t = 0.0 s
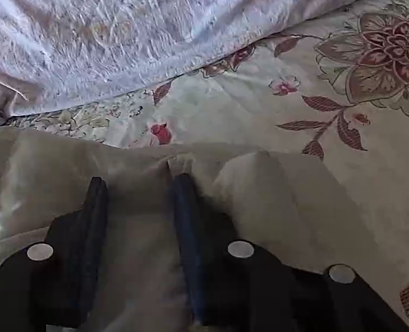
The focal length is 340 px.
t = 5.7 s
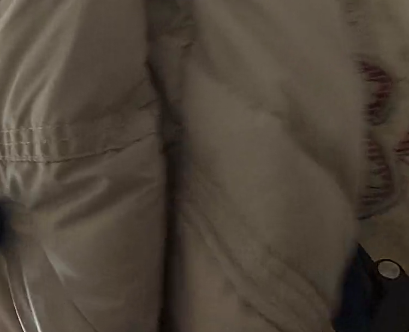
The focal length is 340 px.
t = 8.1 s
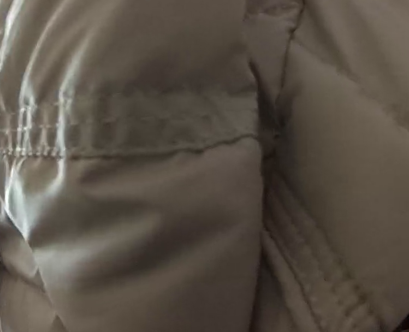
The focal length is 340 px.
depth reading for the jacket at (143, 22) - 0.05 m
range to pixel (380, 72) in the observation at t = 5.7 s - 0.10 m
